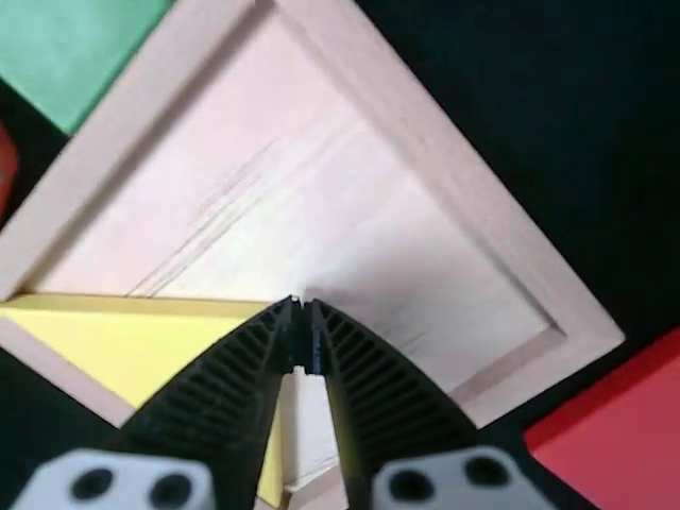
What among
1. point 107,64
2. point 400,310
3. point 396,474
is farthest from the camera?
point 400,310

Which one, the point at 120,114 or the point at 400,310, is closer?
the point at 120,114

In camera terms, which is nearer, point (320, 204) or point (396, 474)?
point (396, 474)

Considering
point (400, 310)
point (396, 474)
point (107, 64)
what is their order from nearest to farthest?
point (396, 474), point (107, 64), point (400, 310)

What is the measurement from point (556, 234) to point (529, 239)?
0.011 meters

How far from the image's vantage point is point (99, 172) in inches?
4.37

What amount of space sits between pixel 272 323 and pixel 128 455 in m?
0.044

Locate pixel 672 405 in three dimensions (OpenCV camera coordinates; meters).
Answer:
(0.095, 0.044, 0.135)

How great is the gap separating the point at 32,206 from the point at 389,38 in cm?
9.0

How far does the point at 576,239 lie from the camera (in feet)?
0.393

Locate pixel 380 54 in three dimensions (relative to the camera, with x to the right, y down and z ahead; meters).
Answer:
(0.010, -0.040, 0.099)

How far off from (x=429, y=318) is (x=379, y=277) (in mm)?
18

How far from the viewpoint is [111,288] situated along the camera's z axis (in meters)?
0.130

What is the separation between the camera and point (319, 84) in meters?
0.104

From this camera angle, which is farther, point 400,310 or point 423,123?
point 400,310

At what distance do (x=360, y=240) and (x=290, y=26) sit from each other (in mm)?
52

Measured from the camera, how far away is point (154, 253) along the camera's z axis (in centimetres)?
12.5

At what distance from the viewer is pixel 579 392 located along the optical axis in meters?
0.142

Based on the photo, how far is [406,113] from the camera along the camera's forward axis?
0.103 metres

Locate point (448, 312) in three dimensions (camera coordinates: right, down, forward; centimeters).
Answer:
(3.1, 1.8, 13.0)

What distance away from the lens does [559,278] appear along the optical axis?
0.386 feet

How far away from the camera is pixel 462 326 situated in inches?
5.17
